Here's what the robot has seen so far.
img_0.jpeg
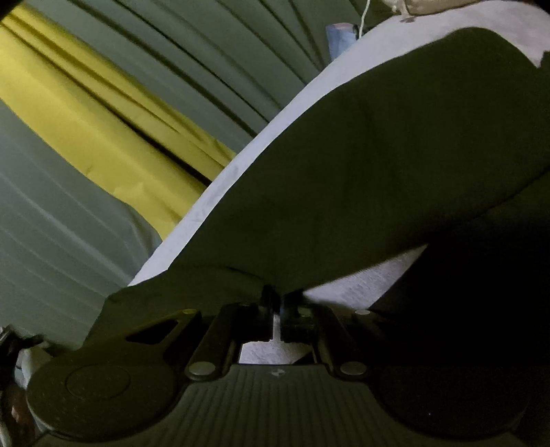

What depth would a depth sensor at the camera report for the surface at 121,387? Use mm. 43 millimeters from the camera.
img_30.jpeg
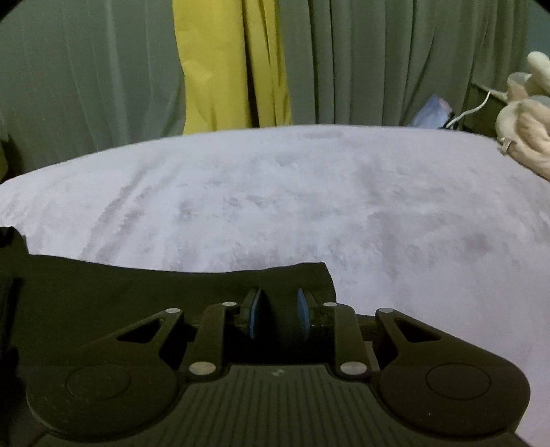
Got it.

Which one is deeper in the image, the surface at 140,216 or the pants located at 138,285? The surface at 140,216 is the more distant one.
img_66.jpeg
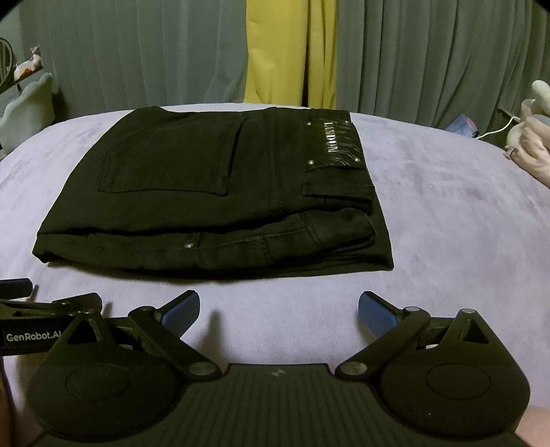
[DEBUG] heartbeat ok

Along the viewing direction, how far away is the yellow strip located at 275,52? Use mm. I'd estimate 844 millimeters.
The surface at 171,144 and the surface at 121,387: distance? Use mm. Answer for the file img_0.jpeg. Looks like 945 millimeters.
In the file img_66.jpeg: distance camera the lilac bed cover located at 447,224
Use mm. Estimated at 242 millimeters.
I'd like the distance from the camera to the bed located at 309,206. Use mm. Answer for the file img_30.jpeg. 248 millimeters from the camera.
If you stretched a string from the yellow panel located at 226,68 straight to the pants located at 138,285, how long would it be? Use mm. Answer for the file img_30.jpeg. roughly 868 millimeters
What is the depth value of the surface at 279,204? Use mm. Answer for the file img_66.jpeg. Around 202 millimeters.
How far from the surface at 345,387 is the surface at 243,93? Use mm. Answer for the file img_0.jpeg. Close to 1063 millimeters.
